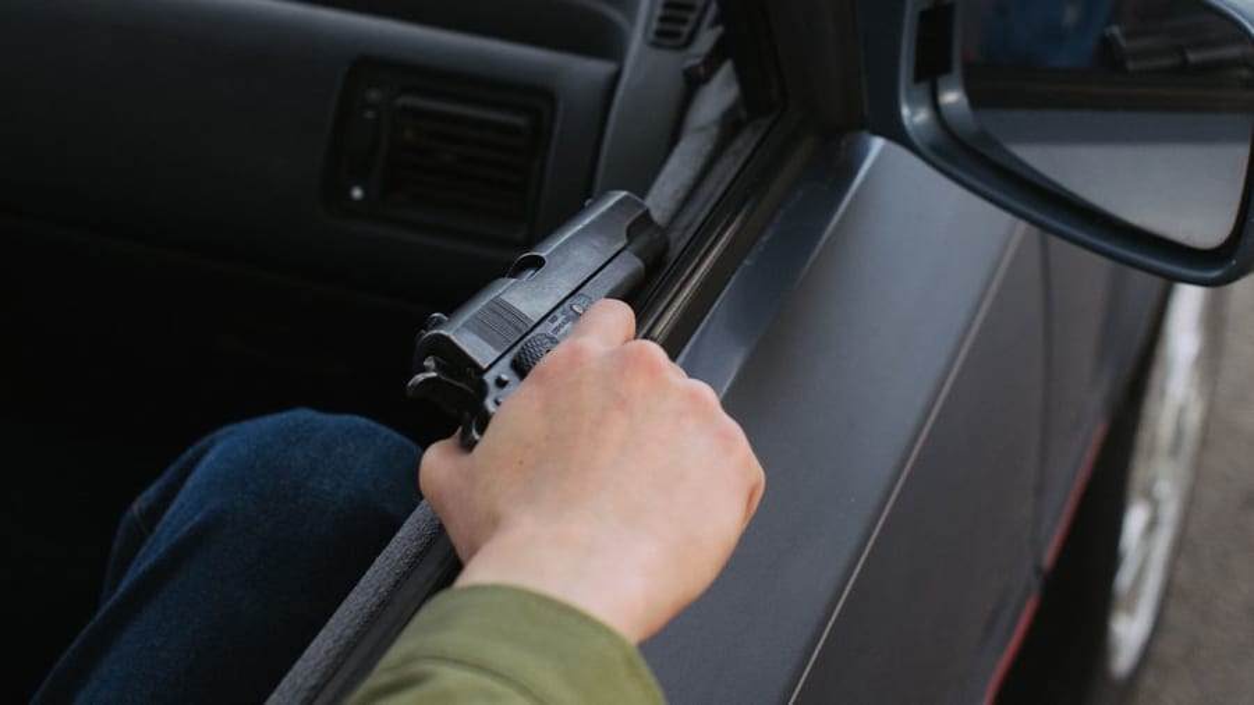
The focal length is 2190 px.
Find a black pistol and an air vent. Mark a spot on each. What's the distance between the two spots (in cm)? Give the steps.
Black pistol: pixel (532, 308), depth ≈ 91.1 cm
Air vent: pixel (463, 165), depth ≈ 138.2 cm
Offset across the image ≈ 11.9 cm
Depth offset = 138.2 − 91.1 = 47.1 cm
Straight-line distance = √(offset across the image² + depth offset²) = √(11.9² + 47.1²) = 48.6 cm
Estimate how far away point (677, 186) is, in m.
1.105
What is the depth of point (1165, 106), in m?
1.047
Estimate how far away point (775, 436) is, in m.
0.955
